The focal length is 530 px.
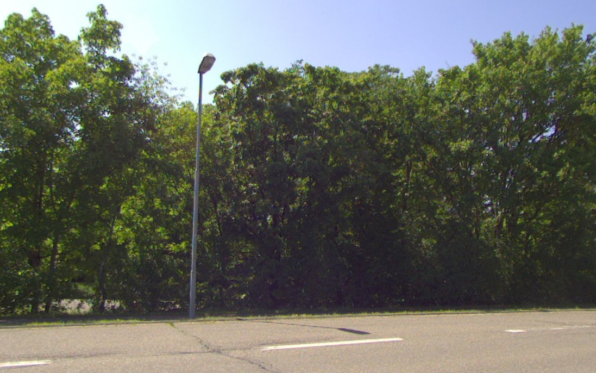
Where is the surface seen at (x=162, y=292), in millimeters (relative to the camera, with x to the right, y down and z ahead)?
(-4636, 3472, 17742)

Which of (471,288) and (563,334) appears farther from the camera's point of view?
(471,288)

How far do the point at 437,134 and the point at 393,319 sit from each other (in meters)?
11.2

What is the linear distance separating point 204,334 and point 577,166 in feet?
53.9

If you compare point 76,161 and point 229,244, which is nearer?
point 76,161

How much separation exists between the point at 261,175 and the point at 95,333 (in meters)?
12.3

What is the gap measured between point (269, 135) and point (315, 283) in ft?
21.7

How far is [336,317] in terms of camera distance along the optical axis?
11.6 m

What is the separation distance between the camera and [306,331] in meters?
9.48

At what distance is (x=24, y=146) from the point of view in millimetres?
18336

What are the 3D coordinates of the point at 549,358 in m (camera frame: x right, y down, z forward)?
(3.57, 2.37, 7.79)

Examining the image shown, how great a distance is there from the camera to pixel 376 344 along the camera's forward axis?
8263mm

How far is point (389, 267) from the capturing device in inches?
814

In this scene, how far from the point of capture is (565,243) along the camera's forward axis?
25027 mm

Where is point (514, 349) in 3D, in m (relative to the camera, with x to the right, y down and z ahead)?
(3.31, 2.42, 8.36)

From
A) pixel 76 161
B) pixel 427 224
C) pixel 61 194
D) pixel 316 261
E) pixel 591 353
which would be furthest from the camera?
pixel 427 224

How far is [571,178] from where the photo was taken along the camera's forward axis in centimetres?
2088

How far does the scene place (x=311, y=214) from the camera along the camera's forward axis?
19425mm

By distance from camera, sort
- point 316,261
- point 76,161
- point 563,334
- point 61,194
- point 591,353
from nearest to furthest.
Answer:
point 591,353
point 563,334
point 76,161
point 61,194
point 316,261

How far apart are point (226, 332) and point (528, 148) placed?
15118mm

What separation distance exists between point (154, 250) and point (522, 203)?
15.5m

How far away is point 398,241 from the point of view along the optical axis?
21.1 metres

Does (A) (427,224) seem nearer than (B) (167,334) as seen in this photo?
No
